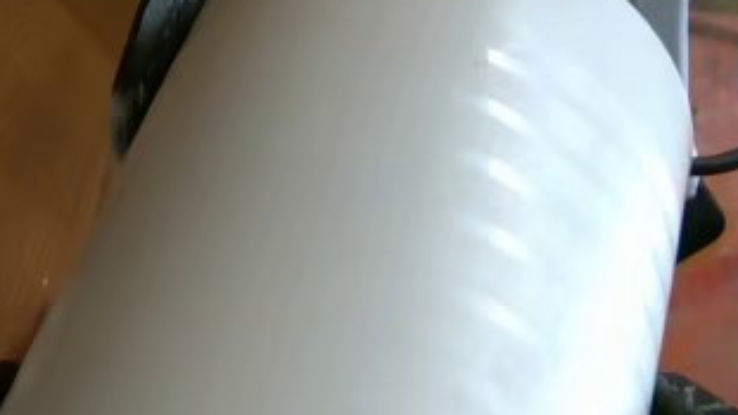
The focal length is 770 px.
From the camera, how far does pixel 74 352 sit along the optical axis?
7.0cm

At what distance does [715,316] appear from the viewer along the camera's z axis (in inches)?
55.25

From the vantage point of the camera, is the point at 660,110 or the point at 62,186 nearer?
the point at 660,110

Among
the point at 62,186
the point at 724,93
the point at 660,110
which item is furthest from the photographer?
the point at 724,93

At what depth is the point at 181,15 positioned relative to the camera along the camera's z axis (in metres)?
0.11

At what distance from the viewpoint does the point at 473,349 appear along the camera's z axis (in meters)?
0.07

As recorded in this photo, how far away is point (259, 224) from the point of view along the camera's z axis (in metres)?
0.07

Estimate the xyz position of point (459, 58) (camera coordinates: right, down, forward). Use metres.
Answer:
(0.009, -0.015, 0.078)

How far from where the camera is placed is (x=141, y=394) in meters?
0.06

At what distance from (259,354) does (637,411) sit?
0.04 meters

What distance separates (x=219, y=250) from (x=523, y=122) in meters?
0.03

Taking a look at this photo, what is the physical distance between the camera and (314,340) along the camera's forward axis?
0.211ft

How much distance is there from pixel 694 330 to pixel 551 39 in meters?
1.47

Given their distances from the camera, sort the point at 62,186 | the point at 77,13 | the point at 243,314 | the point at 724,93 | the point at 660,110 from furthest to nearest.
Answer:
the point at 724,93 > the point at 77,13 > the point at 62,186 > the point at 660,110 > the point at 243,314

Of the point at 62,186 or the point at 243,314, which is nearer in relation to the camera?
the point at 243,314

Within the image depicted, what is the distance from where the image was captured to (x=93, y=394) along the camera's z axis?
6.5 cm

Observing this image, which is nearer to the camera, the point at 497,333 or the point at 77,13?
the point at 497,333

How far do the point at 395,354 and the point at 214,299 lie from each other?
1.6cm

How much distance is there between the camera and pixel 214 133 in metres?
0.08

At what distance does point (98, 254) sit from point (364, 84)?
1.25 inches

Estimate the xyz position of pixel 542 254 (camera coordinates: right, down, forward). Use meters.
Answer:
(0.016, 0.004, 0.074)

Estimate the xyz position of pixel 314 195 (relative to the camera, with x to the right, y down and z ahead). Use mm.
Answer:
(-5, -1, 71)
